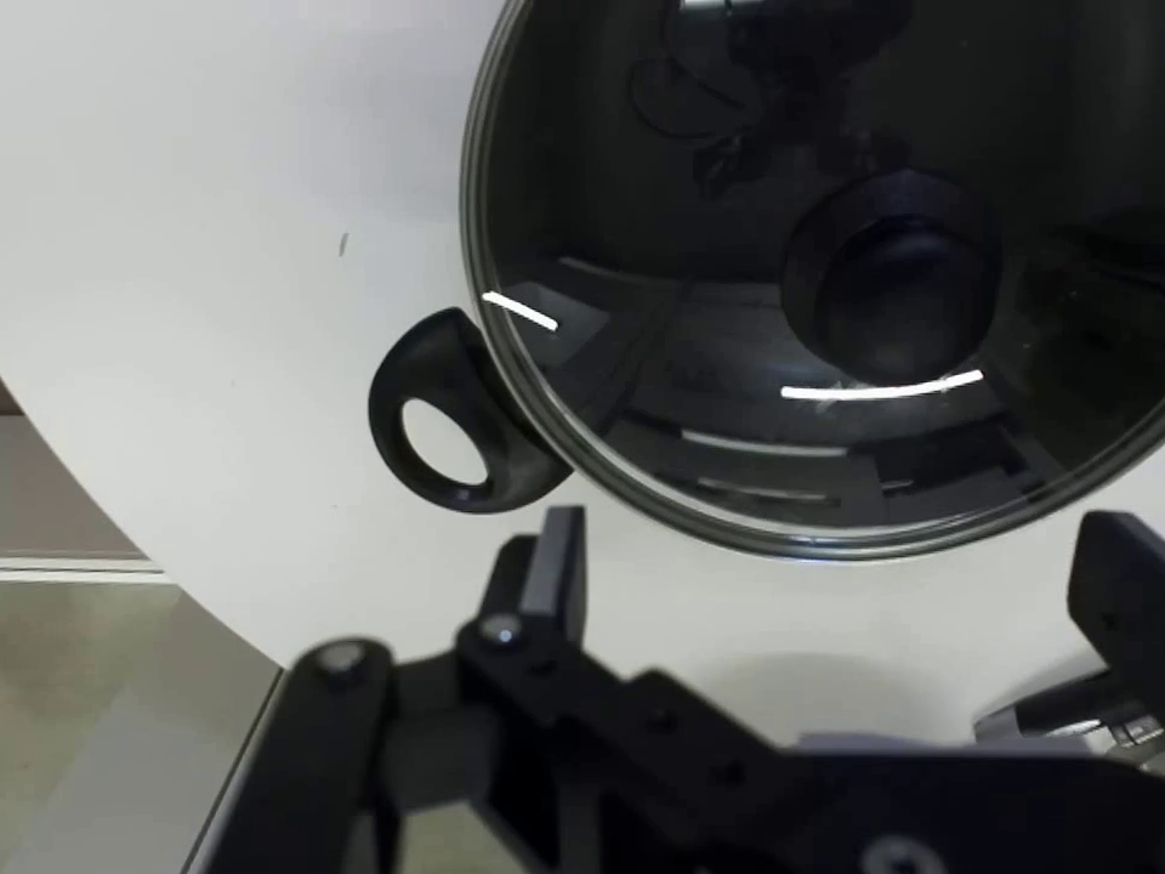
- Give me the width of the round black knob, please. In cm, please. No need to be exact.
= 5
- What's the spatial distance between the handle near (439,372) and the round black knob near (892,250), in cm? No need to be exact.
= 17
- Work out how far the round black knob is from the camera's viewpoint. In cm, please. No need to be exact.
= 21
